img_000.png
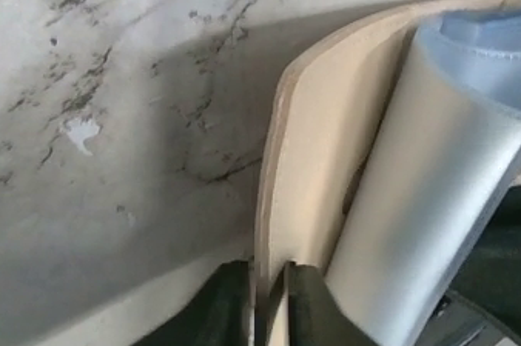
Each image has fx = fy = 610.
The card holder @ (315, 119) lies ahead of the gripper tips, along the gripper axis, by 0.021 meters.
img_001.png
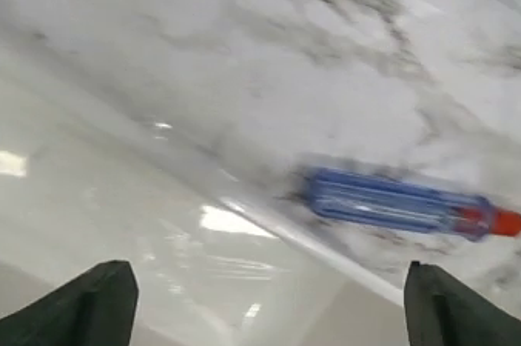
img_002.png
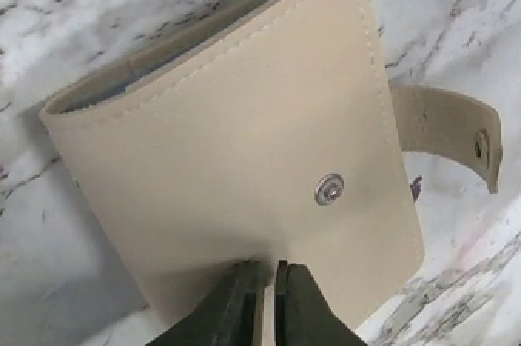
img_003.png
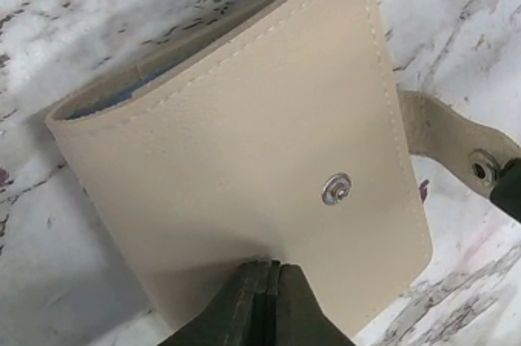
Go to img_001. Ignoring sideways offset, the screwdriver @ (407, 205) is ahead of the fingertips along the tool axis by 0.100 meters.
